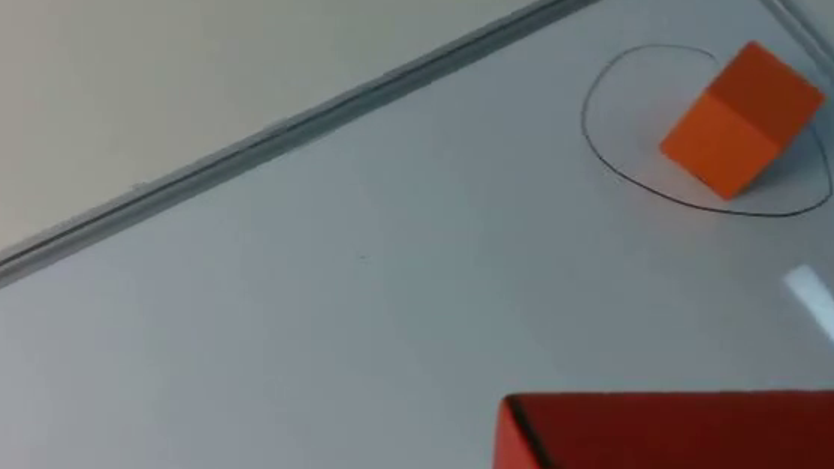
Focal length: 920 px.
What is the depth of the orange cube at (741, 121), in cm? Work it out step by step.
Actual size ≈ 4.8 cm
Endpoints: (705, 90), (779, 154)
Size in the image = √((779 − 705)² + (154 − 90)²) = 98 px
Distance from the camera = focal length × actual size ÷ size in the image = 920 × 4.8 ÷ 98 = 45.1 cm
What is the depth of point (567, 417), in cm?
11.4
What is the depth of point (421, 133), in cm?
49.8
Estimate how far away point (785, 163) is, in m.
0.529
